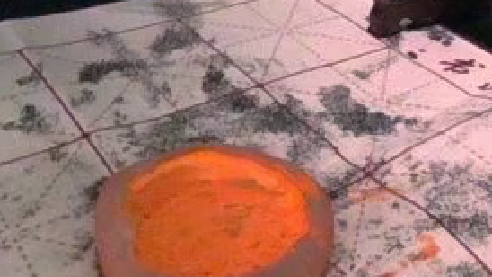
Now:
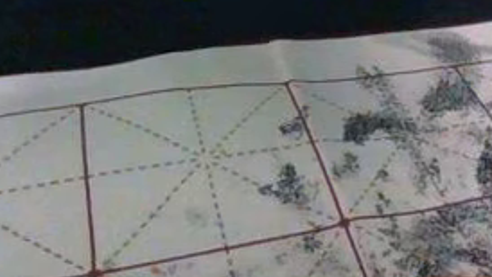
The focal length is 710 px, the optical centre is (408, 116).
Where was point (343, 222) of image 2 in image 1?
[85, 135]
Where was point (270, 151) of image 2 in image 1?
[9, 99]
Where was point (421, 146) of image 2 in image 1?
[151, 76]
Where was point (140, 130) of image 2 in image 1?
out of view
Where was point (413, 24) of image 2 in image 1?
out of view
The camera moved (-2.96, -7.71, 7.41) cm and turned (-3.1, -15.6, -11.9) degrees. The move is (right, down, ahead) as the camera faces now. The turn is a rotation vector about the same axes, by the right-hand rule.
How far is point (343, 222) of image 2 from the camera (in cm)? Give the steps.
Same point in image 1: (85, 135)
Lens distortion: small
With the camera's turn undone = (85, 135) rotated by (3.1, 15.6, 11.9) degrees = (302, 54)
Parallax in y = 54 - 222 = -168 px
Pixels from centre = 54 - 116 = -62 px
Depth = (focal length · move down - pixels from centre · move ahead) / parallax = (710 · (-7.71) - (-62) · 7.41) / (-168) = (-5474.1 - (-459.42)) / (-168) = -5014.68 / (-168) = 29.8 cm
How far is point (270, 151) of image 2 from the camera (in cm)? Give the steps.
Same point in image 1: (9, 99)
Lens distortion: small
With the camera's turn undone = (9, 99) rotated by (3.1, 15.6, 11.9) degrees = (246, 9)
Parallax in y = 9 - 151 = -142 px
Pixels from centre = 9 - 116 = -107 px
Depth = (focal length · move down - pixels from centre · move ahead) / parallax = (710 · (-7.71) - (-107) · 7.41) / (-142) = (-5474.1 - (-792.87)) / (-142) = -4681.23 / (-142) = 33.0 cm
